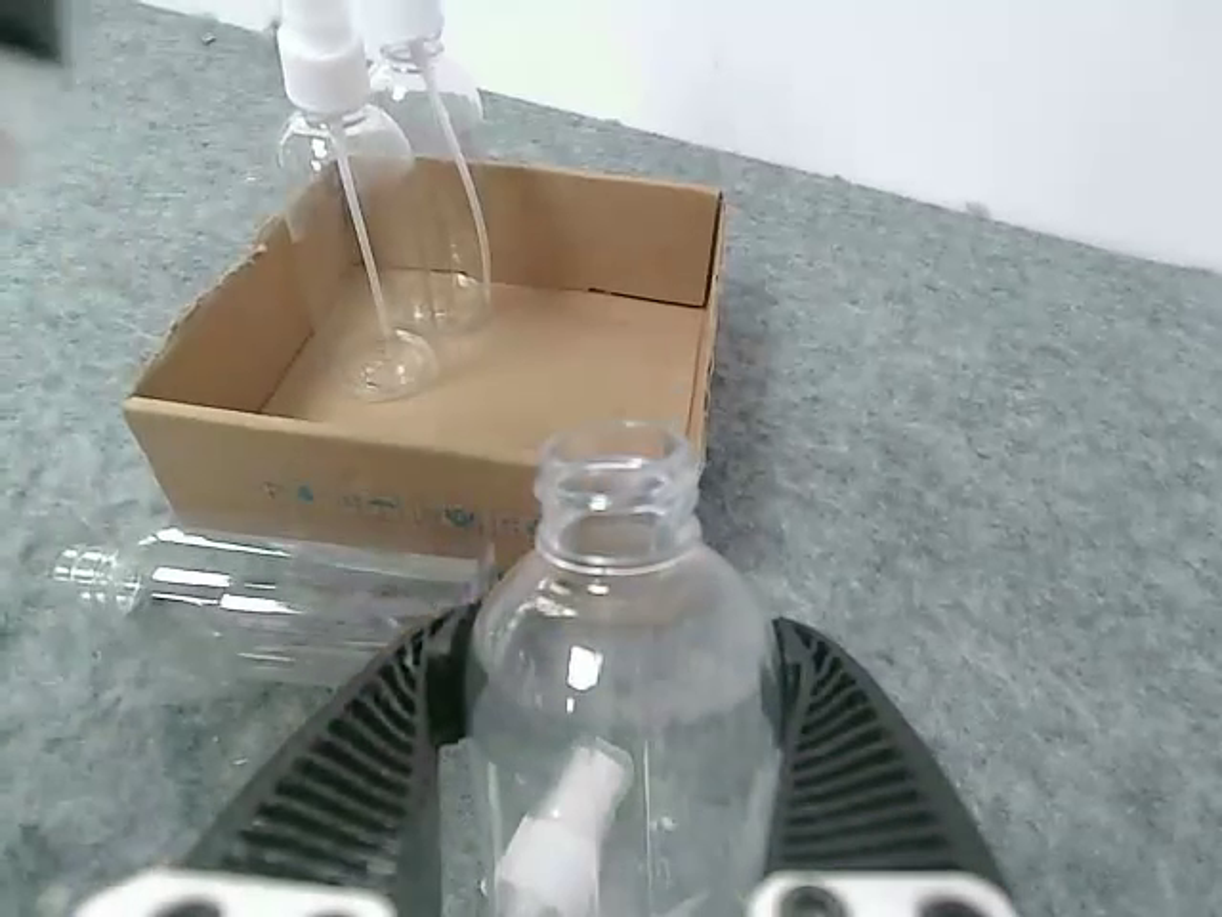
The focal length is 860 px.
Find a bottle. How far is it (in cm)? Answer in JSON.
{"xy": [621, 644], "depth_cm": 11.1}
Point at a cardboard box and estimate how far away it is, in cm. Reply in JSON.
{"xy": [252, 430], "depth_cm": 21.2}
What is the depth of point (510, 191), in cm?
29.4
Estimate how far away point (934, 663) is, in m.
0.230
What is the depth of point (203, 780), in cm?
21.3
